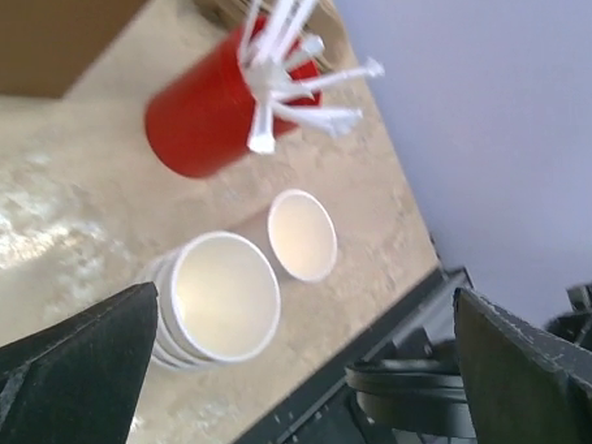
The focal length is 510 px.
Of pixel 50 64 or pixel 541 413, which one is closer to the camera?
pixel 541 413

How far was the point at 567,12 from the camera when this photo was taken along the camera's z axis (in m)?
0.676

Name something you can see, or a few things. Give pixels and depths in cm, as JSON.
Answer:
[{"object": "red cup", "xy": [203, 117], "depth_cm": 46.7}, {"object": "small lidless white cup", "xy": [299, 235], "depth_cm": 50.9}]

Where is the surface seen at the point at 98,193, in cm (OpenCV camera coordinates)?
(-18.0, -2.6, 47.4)

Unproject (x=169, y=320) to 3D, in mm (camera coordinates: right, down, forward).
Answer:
(-77, 61, 320)

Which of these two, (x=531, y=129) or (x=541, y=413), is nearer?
(x=541, y=413)

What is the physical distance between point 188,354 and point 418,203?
65.3cm

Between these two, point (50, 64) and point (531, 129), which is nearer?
point (50, 64)

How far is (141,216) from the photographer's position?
19.56 inches

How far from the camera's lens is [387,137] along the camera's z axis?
84.7 cm

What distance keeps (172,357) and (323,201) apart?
38.5 centimetres

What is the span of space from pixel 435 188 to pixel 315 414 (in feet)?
1.522

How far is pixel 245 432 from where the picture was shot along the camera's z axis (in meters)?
0.514

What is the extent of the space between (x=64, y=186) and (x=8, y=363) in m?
0.397

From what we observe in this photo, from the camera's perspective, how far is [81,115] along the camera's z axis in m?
0.481

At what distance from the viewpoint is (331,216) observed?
693 mm

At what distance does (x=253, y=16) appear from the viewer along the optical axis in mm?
430

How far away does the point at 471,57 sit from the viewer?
776 mm
